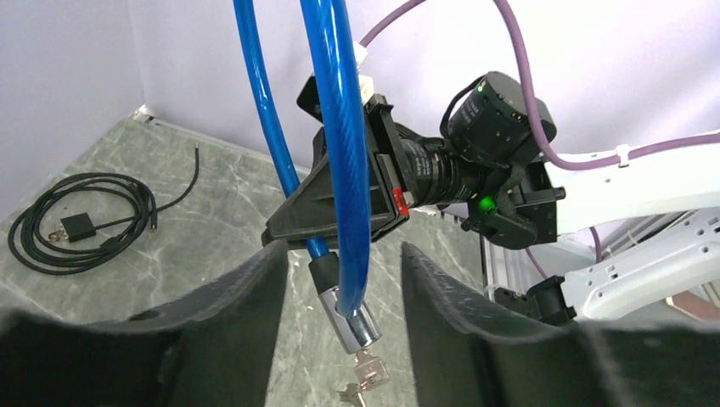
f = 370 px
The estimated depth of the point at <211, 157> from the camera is 66 cm.
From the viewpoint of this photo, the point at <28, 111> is 47 cm away.
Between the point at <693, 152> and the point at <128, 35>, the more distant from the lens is the point at <128, 35>.
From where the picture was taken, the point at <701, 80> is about 53 cm away.
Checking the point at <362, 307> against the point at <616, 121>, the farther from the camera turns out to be the point at <616, 121>.
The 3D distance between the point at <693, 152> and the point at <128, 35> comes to 77 cm.
